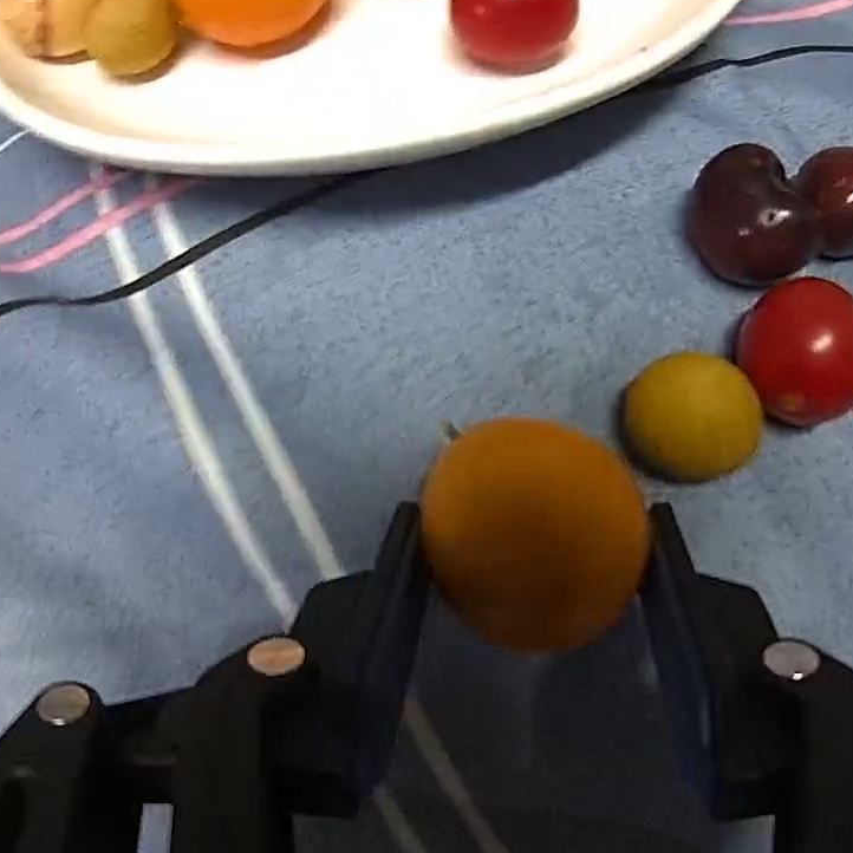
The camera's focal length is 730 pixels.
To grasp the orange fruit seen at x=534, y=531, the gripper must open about 34 millimeters.
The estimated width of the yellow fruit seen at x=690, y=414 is 28 millimeters.
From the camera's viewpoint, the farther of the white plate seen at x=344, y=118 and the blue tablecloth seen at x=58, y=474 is the white plate.
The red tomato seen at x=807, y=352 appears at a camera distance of 137 millimeters.
